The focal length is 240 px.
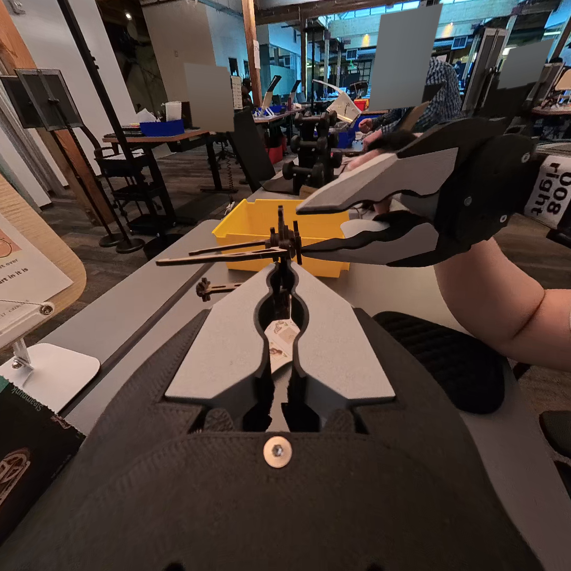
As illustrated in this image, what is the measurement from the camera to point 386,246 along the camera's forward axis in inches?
6.61

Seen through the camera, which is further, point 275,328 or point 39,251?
point 275,328

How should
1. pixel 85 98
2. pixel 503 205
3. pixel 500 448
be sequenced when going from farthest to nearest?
pixel 85 98 > pixel 500 448 > pixel 503 205

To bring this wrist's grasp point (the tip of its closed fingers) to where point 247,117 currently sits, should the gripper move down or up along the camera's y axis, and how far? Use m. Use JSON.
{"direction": "up", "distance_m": 0.895}

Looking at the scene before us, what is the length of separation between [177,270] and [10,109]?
14.994ft

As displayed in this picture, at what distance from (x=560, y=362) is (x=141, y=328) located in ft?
1.954

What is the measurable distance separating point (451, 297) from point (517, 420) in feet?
0.550

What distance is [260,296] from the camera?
103 mm

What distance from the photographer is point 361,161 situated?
181mm

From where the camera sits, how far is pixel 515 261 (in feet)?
5.762

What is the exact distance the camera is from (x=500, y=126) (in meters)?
0.144

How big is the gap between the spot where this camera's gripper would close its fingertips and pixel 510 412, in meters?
0.362

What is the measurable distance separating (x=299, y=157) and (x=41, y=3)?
520.5 cm

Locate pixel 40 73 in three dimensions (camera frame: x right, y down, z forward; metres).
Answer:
(-1.502, -1.296, 1.468)

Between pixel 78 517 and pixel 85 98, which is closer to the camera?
pixel 78 517

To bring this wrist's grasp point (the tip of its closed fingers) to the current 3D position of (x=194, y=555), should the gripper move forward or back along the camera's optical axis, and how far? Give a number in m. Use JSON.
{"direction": "back", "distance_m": 0.115}

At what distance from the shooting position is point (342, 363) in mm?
73

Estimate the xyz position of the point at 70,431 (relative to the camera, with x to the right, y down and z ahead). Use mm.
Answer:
(-247, 169, 276)

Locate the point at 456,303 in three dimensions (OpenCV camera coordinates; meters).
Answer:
(0.212, 0.022, 0.297)

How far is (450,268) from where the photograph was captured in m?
0.284

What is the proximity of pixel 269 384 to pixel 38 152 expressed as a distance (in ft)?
16.310

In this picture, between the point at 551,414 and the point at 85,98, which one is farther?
the point at 85,98

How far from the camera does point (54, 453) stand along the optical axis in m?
0.262

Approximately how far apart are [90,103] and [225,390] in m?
5.873

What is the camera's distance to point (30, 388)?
1.150 feet

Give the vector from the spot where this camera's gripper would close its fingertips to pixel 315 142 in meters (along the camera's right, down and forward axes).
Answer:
(0.124, -0.575, 0.838)

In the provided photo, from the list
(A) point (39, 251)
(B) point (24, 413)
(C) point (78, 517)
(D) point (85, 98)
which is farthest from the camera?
(D) point (85, 98)
